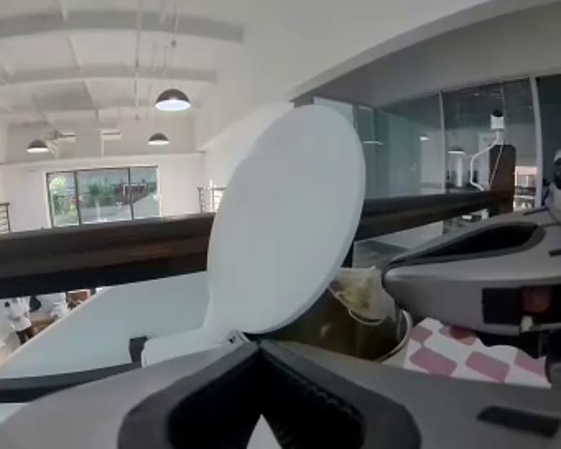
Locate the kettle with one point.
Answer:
(324, 331)

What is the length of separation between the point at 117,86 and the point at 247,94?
301.9 centimetres

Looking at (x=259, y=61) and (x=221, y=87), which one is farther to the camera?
(x=221, y=87)

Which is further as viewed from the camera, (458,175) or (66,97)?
(66,97)

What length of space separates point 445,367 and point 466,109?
3846mm

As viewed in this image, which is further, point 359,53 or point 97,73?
point 97,73

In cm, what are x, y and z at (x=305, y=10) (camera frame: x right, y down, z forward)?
(34.3, -242.2, 229.3)

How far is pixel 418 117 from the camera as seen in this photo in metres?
3.561

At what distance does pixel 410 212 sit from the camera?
57.6 centimetres

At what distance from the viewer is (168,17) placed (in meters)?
2.848

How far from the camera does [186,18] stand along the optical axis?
118.53 inches

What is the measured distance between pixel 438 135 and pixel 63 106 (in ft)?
23.667

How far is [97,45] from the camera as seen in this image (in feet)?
9.580

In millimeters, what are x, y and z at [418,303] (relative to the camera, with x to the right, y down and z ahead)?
(73, 41, 121)

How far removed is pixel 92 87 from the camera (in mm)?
3950

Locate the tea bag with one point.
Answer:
(367, 296)

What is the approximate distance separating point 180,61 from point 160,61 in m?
0.388

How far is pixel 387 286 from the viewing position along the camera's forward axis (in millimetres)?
135

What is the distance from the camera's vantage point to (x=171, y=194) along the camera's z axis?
563.1 centimetres
